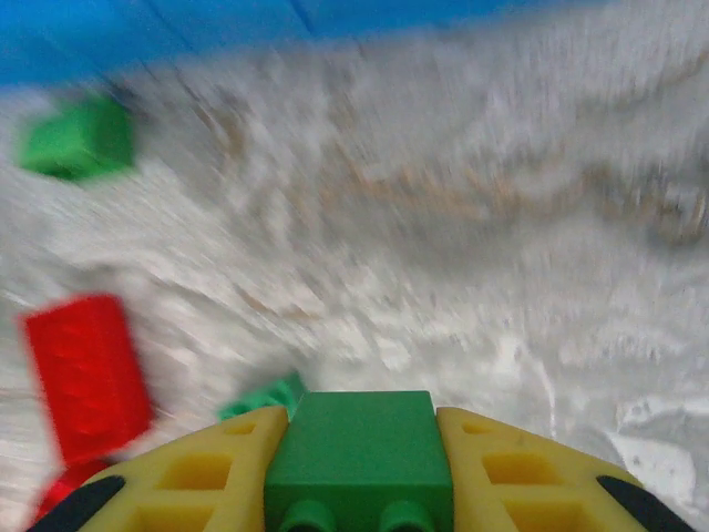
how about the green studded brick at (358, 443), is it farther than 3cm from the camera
yes

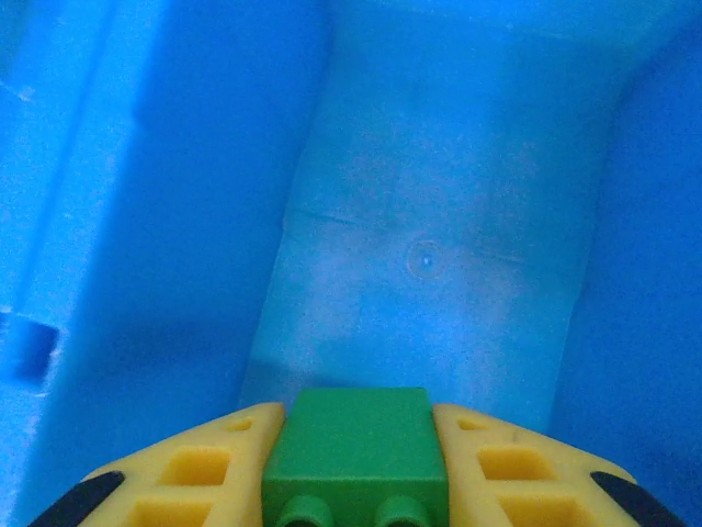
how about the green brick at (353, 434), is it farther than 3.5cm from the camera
yes

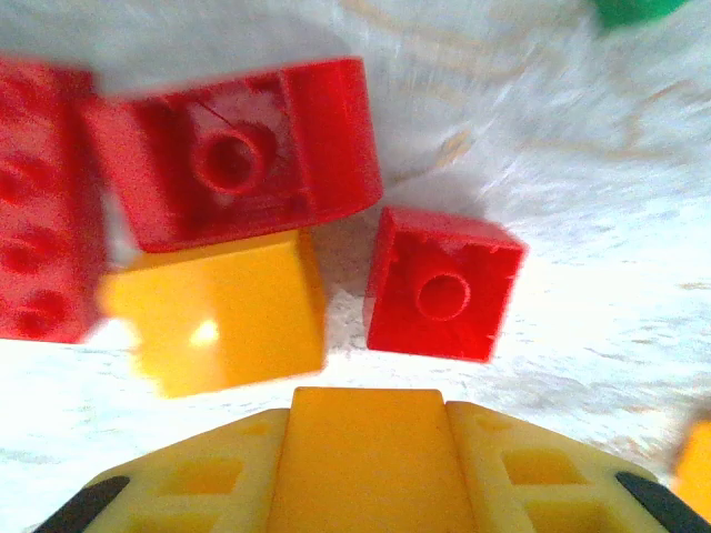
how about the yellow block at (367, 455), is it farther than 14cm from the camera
no

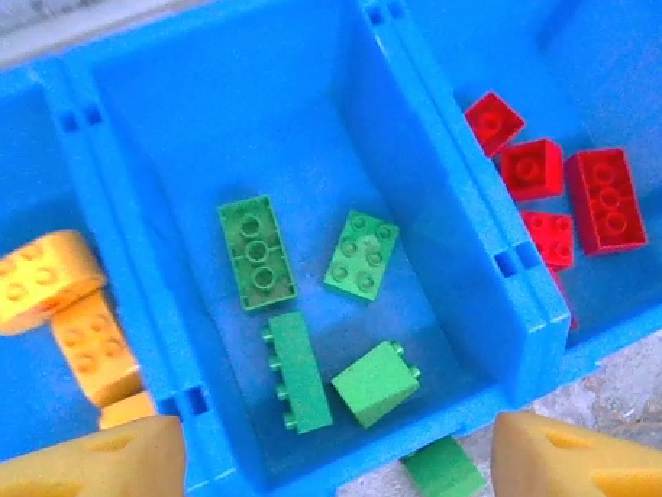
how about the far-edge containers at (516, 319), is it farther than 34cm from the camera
no

